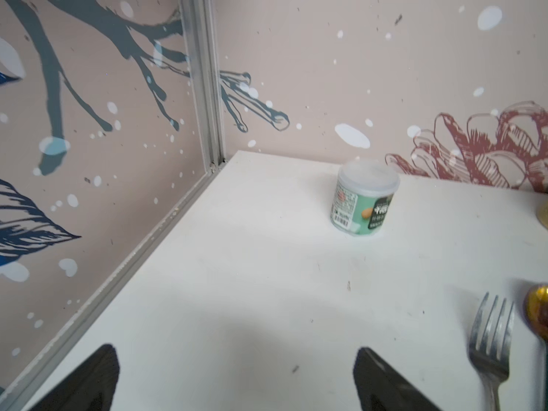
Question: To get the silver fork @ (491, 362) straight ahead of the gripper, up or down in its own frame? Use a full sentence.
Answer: In gripper coordinates, pointing straight at the silver fork @ (491, 362) requires the gripper to move down.

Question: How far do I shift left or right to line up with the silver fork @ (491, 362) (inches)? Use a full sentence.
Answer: The side-to-side move that centers the gripper on the silver fork @ (491, 362) is 8.3 inches right.

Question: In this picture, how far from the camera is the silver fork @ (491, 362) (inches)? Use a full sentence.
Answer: In camera coordinates, the silver fork @ (491, 362) has a depth of 8.1 inches.

